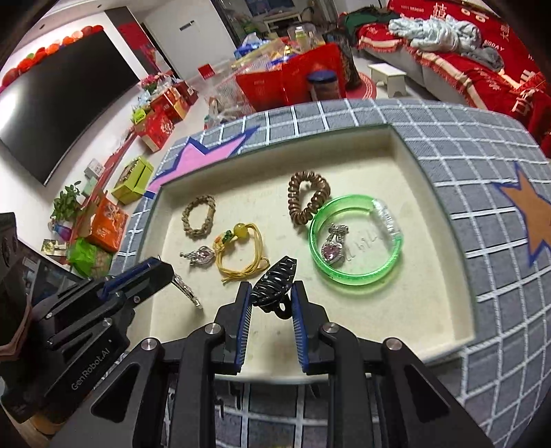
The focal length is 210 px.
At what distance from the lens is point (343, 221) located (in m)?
0.174

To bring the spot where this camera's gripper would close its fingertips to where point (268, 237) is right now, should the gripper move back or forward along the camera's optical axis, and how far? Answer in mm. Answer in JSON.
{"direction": "forward", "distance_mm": 62}

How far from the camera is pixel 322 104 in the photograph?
272 mm

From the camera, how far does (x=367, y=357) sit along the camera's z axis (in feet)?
0.210

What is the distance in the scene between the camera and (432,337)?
0.345 feet

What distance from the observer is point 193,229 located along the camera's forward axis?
0.761 ft

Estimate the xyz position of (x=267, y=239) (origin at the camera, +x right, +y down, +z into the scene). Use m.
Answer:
(-0.002, 0.004, 0.190)

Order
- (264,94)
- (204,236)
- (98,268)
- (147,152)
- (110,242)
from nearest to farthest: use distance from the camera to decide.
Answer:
(204,236)
(264,94)
(98,268)
(110,242)
(147,152)

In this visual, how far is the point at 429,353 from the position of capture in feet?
0.301

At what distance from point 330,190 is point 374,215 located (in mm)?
51

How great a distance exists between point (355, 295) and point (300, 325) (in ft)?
0.251

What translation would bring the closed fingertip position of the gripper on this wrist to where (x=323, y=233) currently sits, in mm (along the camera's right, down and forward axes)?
(44, -38, 45)

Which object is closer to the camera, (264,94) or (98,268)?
(264,94)

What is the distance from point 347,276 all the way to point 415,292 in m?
0.057

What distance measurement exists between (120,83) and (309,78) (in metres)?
2.472

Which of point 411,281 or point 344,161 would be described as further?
point 344,161

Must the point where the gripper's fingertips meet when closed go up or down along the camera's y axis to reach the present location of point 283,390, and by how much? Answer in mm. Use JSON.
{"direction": "down", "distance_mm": 77}

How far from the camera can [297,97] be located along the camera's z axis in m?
0.519

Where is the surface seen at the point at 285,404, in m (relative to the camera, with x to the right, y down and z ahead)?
(0.012, 0.123, 0.119)

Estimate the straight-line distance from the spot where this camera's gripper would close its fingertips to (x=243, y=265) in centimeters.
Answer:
6.2

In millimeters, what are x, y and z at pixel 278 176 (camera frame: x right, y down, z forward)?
(9, -64, 224)

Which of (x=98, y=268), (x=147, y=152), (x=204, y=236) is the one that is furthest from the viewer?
(x=147, y=152)

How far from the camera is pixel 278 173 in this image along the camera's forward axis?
224mm

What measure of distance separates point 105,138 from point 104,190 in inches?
29.97

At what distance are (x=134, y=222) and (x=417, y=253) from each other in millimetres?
373

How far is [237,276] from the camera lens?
0.178m

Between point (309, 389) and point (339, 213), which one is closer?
point (309, 389)
